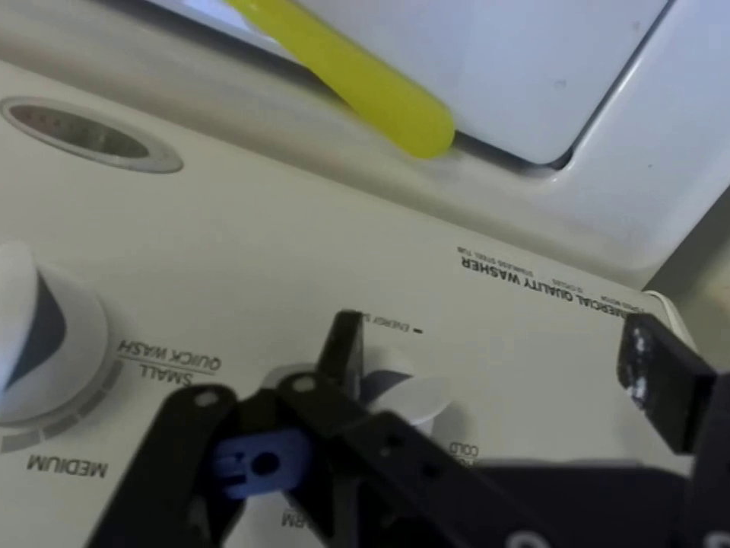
* **the smaller knob depth (m):** 0.157
* **yellow-green utensil (x, y):** (373, 87)
* **farther item, pixel (408, 237) vs pixel (430, 444):** pixel (408, 237)
* **range to pixel (707, 321) (m):** 0.323
